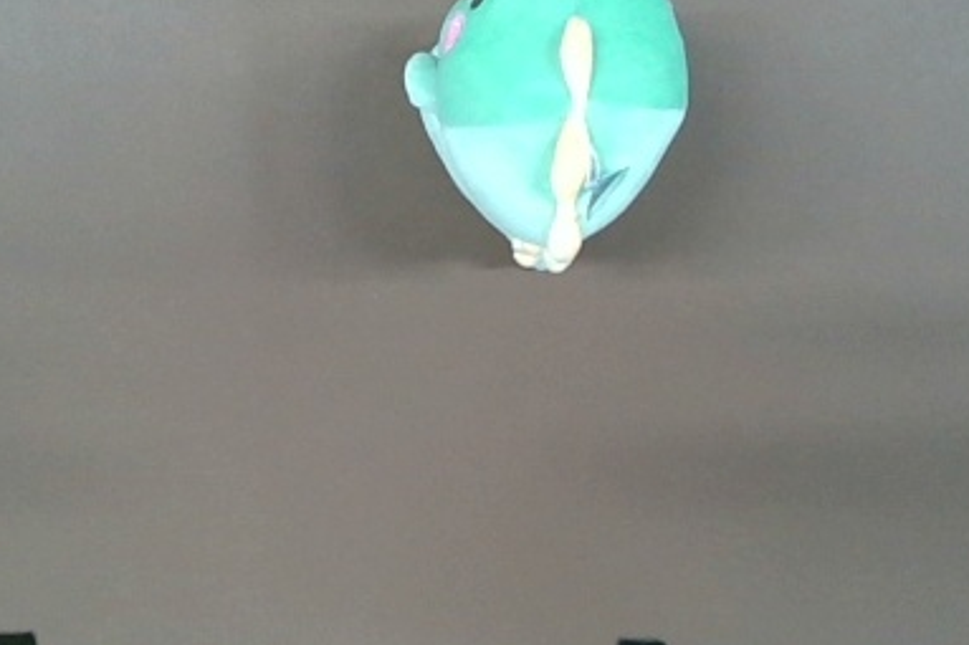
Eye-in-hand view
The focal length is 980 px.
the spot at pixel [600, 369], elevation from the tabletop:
0 mm.
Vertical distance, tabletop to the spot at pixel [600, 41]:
181 mm.
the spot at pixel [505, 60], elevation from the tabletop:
173 mm.
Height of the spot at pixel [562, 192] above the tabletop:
180 mm.
